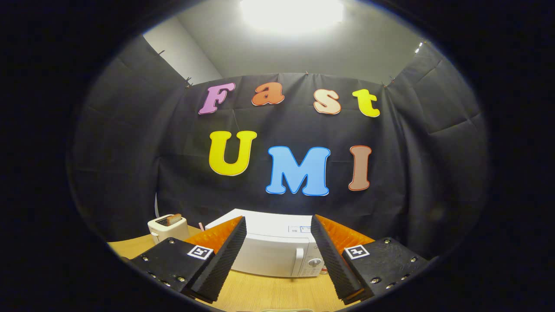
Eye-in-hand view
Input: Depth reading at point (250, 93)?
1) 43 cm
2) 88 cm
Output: 2) 88 cm
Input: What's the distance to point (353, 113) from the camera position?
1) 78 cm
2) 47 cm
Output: 1) 78 cm
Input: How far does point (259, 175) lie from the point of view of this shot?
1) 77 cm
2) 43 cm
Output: 1) 77 cm
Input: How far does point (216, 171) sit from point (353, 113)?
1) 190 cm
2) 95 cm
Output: 2) 95 cm
